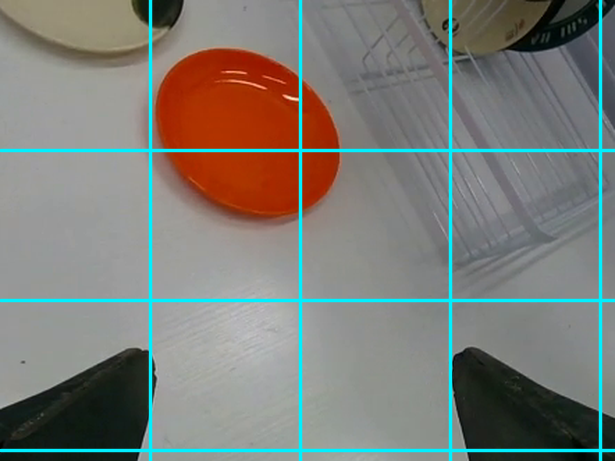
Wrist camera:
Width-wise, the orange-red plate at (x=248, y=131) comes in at 15.0 cm.
